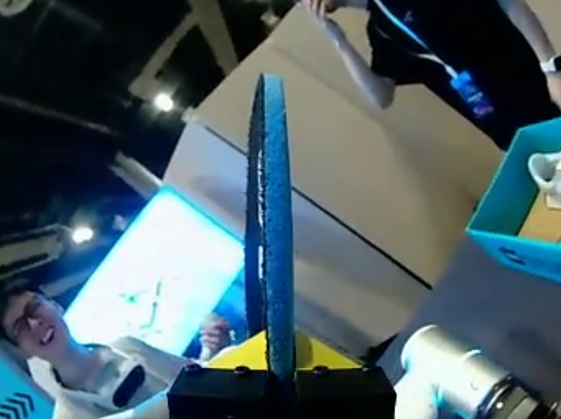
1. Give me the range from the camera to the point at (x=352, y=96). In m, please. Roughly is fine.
Roughly 1.97 meters
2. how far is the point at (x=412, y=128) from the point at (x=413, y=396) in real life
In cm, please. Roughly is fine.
Roughly 183 centimeters
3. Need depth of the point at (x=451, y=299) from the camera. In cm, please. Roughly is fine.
Roughly 79 centimeters
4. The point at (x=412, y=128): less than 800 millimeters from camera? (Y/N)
N
